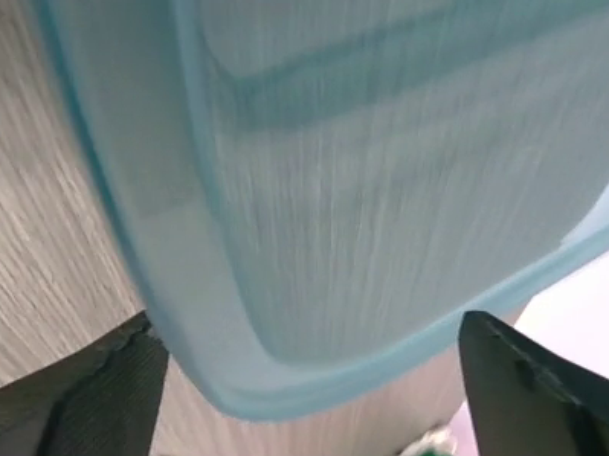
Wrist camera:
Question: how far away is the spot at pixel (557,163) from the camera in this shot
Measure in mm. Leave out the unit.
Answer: 354

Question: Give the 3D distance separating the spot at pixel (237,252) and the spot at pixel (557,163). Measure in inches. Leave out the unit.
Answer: 8.6

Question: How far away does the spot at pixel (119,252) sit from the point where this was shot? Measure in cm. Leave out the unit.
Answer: 20.1

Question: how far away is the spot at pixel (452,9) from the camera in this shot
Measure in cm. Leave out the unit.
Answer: 20.2

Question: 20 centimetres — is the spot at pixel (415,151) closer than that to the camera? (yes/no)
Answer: No

